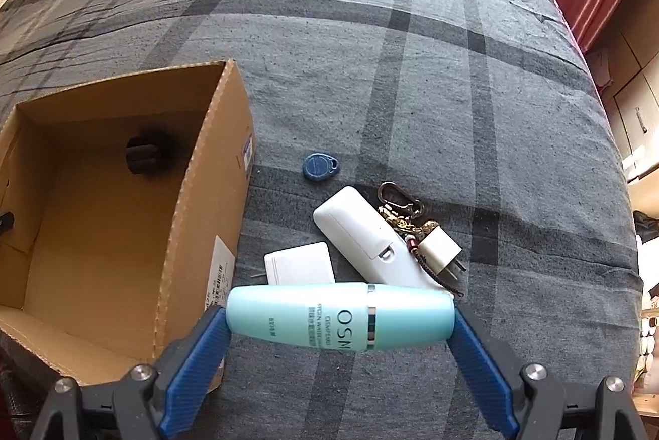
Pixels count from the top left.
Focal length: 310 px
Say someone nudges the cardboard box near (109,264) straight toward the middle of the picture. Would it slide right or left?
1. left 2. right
2

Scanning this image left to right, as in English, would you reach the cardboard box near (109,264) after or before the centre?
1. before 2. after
1

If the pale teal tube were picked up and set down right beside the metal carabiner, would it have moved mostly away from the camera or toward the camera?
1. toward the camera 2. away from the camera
2

